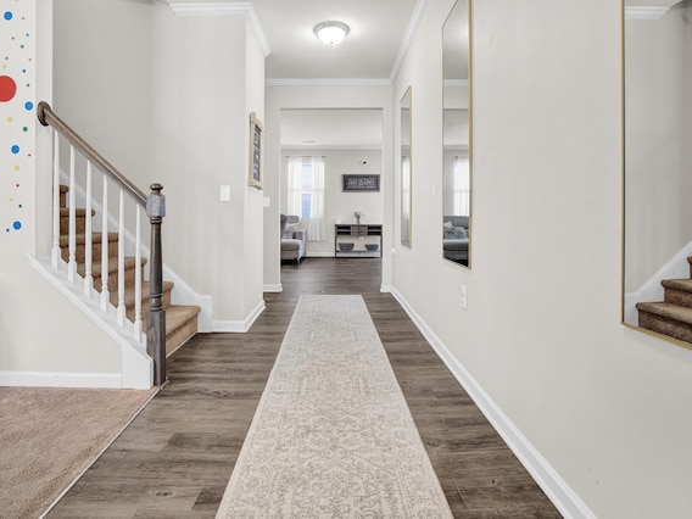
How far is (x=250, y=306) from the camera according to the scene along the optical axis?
12.4 feet

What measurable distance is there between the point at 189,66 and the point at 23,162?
1.67m

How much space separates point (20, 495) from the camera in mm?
1346

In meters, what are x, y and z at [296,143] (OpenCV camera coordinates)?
(-1.15, -2.70, 10.11)

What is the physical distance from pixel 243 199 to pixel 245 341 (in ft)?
3.68

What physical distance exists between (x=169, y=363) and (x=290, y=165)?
852cm

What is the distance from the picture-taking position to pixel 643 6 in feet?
3.15

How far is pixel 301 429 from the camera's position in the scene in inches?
72.0

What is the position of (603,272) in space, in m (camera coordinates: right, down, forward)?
(0.66, 0.03, 1.15)

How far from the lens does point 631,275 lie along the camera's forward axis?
40.4 inches

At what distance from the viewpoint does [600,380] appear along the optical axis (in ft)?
3.86

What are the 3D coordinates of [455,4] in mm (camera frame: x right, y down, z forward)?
(626, -1473, 2550)

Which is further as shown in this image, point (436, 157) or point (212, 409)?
point (436, 157)

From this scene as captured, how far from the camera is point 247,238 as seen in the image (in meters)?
3.63

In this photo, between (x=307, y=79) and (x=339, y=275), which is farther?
(x=339, y=275)

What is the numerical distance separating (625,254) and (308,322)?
2957 mm

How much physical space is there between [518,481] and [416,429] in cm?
45

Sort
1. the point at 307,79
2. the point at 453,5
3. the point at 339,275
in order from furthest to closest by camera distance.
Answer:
the point at 339,275 > the point at 307,79 > the point at 453,5

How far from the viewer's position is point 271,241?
5.51m

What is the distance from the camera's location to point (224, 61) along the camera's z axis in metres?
3.42

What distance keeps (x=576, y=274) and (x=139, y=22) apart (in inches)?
145

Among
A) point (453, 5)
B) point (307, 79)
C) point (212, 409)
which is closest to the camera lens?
point (212, 409)

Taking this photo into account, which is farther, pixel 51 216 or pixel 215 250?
pixel 215 250
